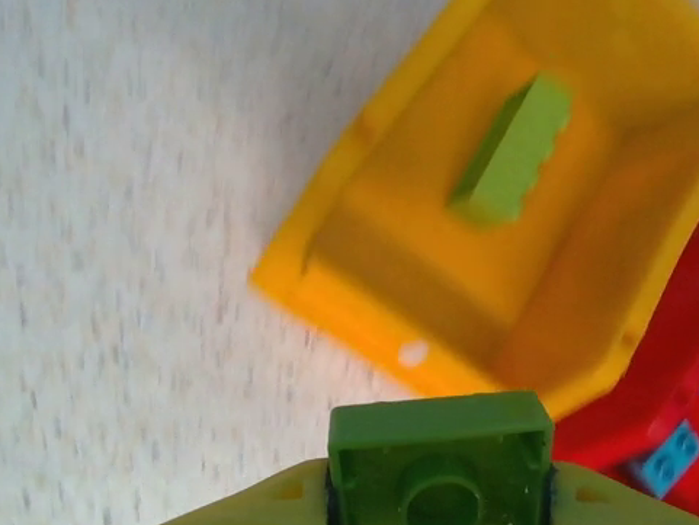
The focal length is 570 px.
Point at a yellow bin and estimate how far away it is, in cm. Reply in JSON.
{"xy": [538, 304], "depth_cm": 25.9}
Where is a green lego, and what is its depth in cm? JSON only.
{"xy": [502, 173], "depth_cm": 23.1}
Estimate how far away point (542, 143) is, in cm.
23.7
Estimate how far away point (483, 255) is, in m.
0.26
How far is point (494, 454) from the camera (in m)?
0.08
